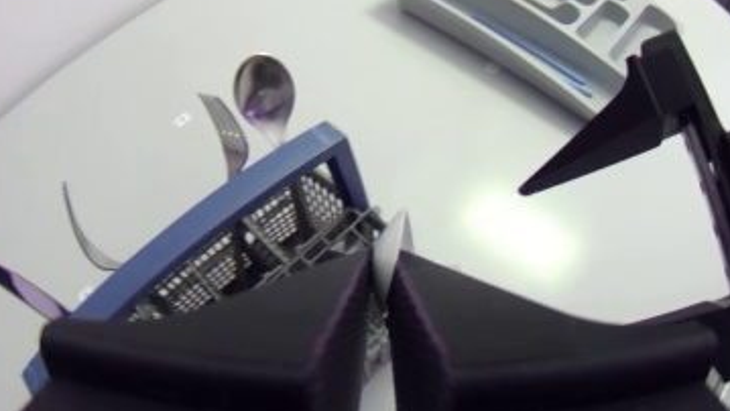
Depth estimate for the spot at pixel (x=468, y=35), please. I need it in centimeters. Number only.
52.4
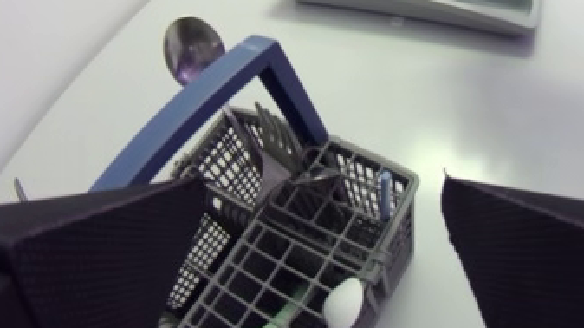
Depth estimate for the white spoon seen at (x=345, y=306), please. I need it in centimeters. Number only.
15.8
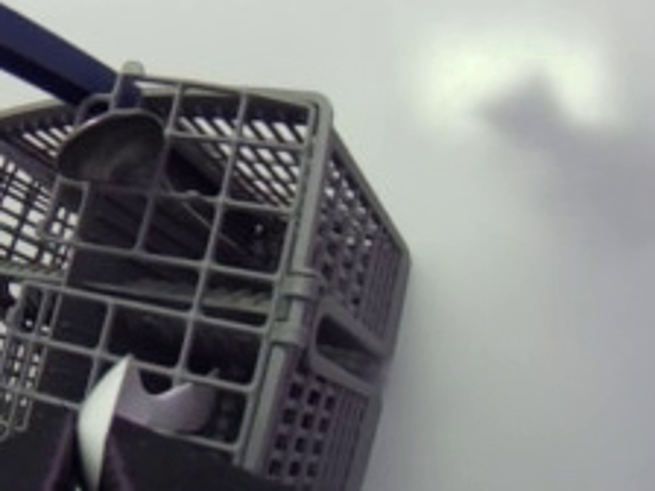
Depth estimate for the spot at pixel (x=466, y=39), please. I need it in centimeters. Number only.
30.5
